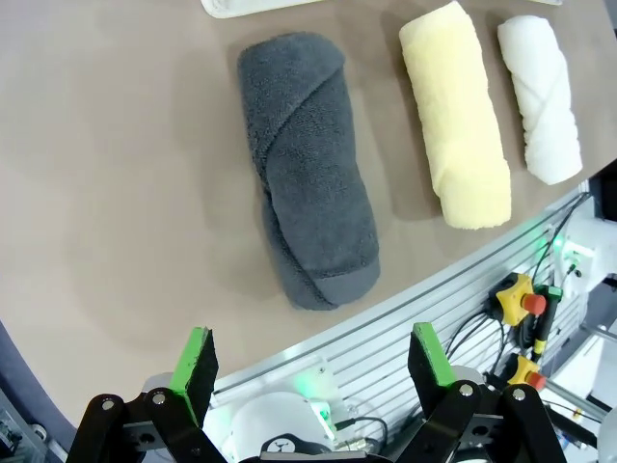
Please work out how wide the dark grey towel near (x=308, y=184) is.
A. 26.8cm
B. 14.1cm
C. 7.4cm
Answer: C. 7.4cm
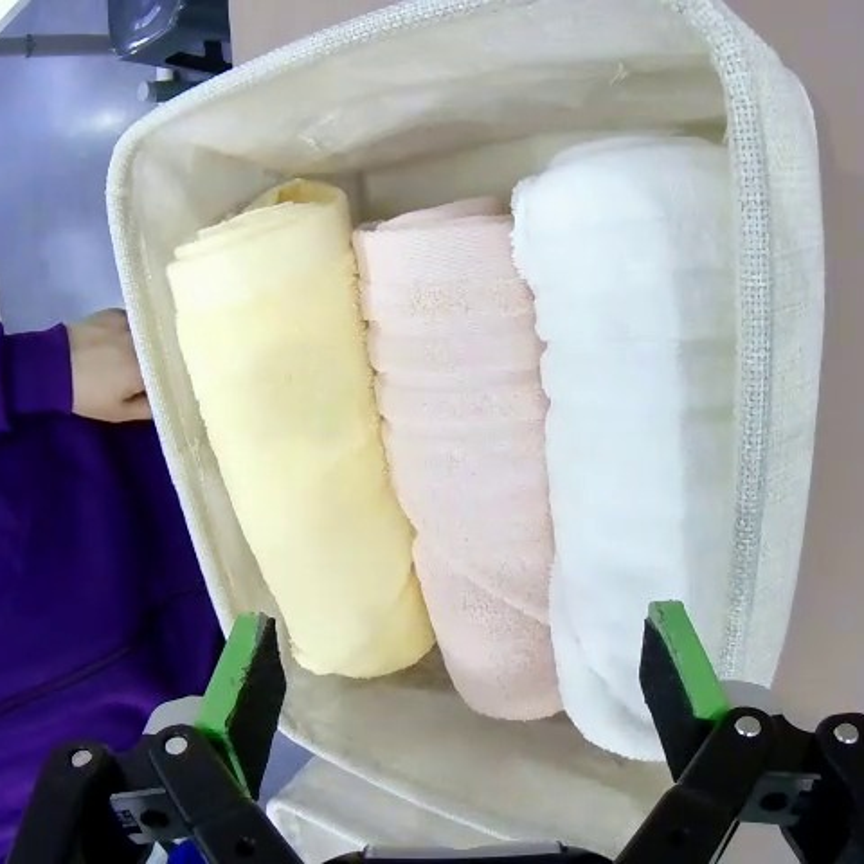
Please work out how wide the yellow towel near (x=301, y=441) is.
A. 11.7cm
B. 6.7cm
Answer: B. 6.7cm
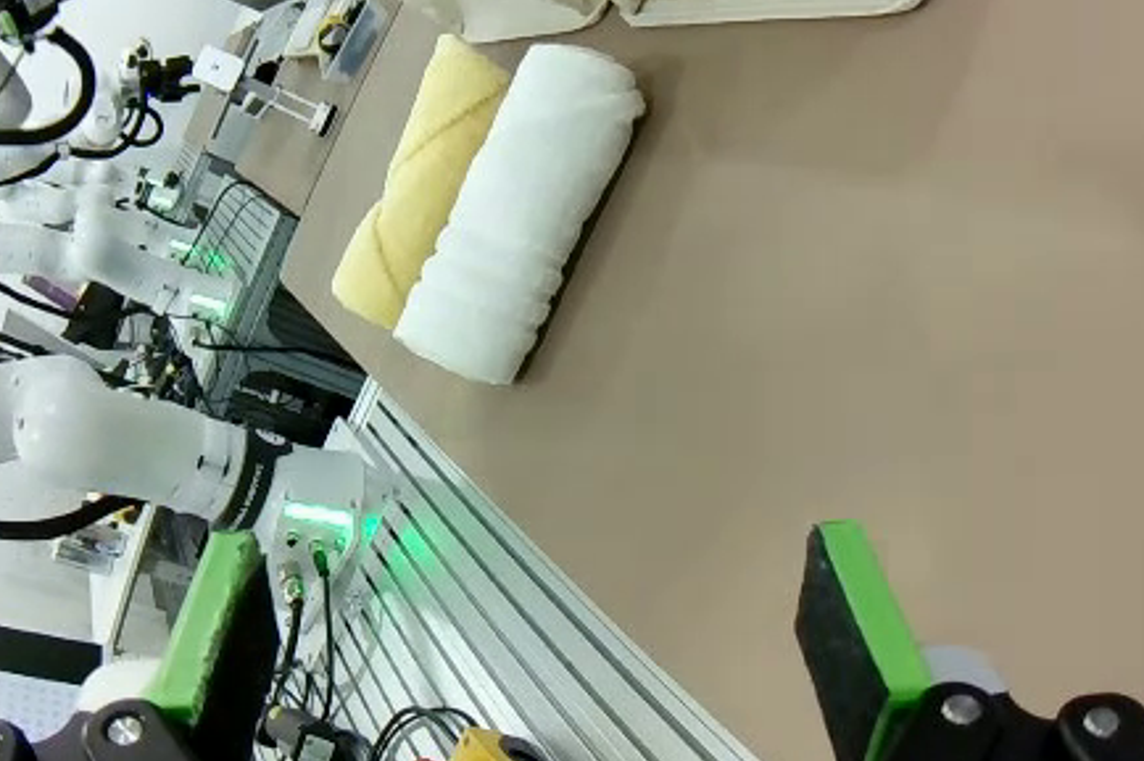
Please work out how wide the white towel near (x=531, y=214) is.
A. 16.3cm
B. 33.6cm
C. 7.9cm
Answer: C. 7.9cm
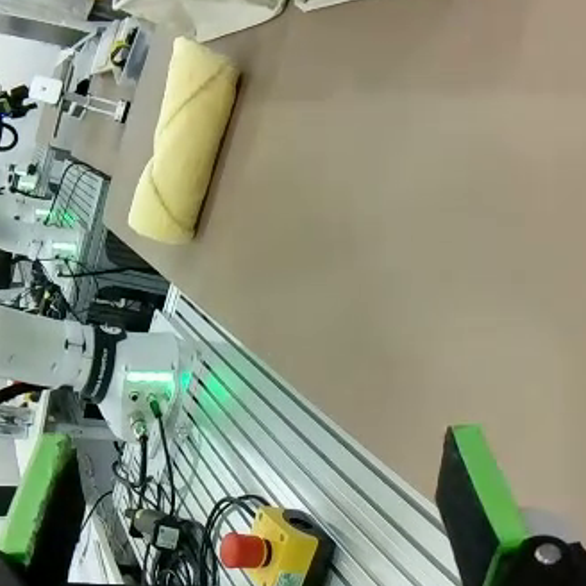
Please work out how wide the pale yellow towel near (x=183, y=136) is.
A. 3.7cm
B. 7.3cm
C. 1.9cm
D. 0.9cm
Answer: B. 7.3cm
